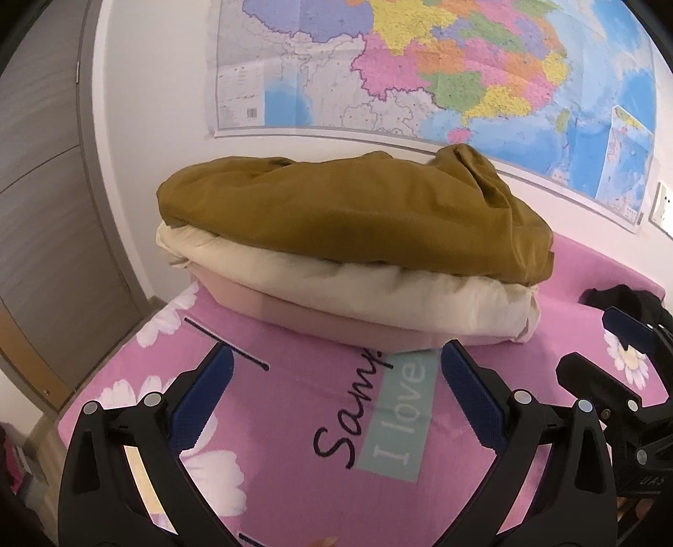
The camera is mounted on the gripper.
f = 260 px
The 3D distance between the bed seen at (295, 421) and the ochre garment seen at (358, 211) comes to 17.6 cm.
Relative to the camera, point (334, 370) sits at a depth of 21.5 cm.
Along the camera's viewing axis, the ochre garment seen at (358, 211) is 20.9 cm out.
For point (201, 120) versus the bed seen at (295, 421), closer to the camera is the bed seen at (295, 421).
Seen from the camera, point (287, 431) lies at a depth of 16.7 cm.
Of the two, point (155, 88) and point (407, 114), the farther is point (155, 88).
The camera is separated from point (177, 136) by 51.8 cm.
